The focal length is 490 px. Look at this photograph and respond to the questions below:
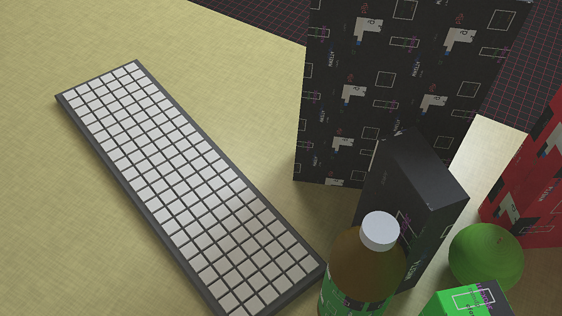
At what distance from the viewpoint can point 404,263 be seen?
42.6 cm

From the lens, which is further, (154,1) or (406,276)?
(154,1)

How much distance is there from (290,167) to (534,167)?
28.6cm

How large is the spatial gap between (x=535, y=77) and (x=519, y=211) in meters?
1.490

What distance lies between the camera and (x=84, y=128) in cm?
65.3

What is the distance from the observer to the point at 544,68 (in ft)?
6.009

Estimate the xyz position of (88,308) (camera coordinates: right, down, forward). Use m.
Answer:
(-0.204, 0.159, 0.520)

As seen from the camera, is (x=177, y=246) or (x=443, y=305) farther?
(x=177, y=246)

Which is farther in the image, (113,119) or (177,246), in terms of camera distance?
(113,119)

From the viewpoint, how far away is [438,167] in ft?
1.387

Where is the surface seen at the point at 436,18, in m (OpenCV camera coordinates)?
(0.132, -0.119, 0.418)

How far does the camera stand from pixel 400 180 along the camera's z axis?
0.427m

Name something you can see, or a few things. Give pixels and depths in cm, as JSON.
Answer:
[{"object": "box", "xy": [412, 197], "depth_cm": 41.6}, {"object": "keyboard", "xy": [192, 195], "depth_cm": 59.2}, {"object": "bottle", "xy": [363, 268], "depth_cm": 40.4}]

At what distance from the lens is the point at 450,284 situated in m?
0.553

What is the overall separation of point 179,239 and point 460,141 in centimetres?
32.9

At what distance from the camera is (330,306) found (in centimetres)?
46.9

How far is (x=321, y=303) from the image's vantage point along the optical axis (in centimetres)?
49.6

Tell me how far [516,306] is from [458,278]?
7.7cm
